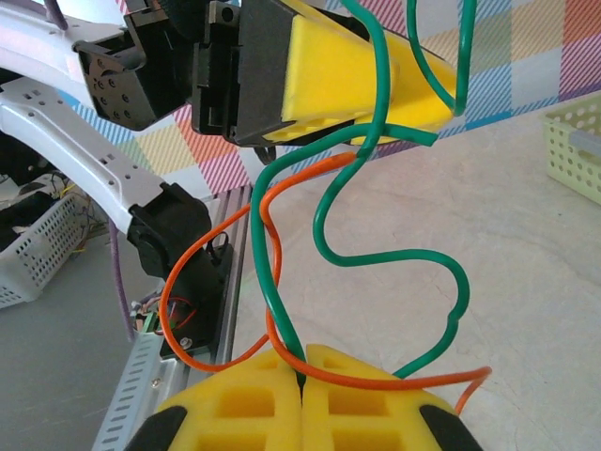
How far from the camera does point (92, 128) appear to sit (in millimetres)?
412

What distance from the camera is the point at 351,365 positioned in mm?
78

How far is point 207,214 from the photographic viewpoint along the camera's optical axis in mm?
437

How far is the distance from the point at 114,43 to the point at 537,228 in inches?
17.81

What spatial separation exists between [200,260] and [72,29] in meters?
0.262

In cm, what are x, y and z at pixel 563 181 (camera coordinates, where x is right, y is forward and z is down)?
(32.6, 44.5, -5.5)

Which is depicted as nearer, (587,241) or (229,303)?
(587,241)

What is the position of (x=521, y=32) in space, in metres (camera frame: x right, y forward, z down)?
(0.388, 0.629, -0.334)

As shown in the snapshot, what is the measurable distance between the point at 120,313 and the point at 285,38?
504 millimetres

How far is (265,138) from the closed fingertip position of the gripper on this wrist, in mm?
91

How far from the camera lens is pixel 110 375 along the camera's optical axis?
0.429 m

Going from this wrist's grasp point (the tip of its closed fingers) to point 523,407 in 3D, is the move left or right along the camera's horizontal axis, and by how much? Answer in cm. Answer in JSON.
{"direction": "right", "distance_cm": 16.5}

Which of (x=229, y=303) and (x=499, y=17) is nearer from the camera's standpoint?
(x=229, y=303)

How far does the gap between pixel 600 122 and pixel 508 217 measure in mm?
172

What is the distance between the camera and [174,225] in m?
0.402

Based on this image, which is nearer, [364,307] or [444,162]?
[364,307]

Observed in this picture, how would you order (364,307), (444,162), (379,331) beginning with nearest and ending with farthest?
1. (379,331)
2. (364,307)
3. (444,162)

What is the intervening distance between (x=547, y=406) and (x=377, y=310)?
6.33 inches

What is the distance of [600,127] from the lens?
0.455 meters

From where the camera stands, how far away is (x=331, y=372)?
73 millimetres

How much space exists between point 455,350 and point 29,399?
1.581 ft

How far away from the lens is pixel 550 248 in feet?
1.242

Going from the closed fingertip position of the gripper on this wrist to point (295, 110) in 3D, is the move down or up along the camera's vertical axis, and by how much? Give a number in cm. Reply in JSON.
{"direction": "up", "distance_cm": 7.6}

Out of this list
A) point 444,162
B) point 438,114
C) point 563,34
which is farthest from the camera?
point 563,34

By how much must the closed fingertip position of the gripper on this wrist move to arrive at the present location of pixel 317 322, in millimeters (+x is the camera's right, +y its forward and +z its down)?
(22, 303, 68)

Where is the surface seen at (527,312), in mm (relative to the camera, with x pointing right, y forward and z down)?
(207, 328, 77)

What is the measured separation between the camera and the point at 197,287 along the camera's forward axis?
45.2 cm
